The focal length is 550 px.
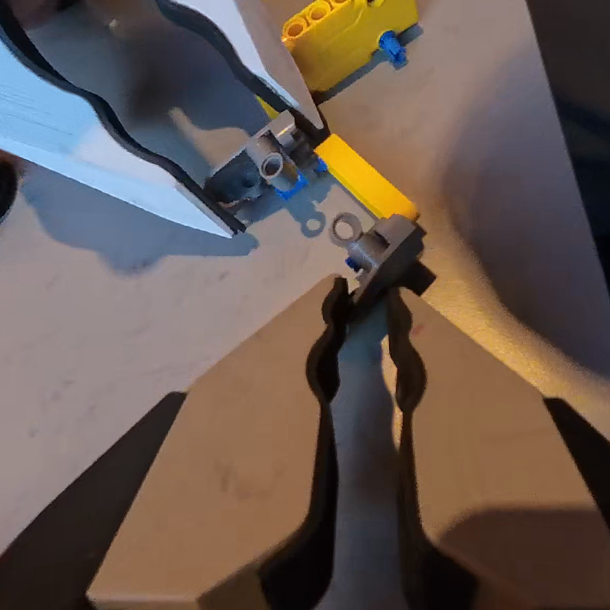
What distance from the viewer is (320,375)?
0.10 meters

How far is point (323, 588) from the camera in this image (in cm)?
7.5

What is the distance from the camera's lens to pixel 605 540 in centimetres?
6.5

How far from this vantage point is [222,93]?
202 millimetres

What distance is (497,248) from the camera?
15.0cm

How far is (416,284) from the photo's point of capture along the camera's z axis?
0.15 m
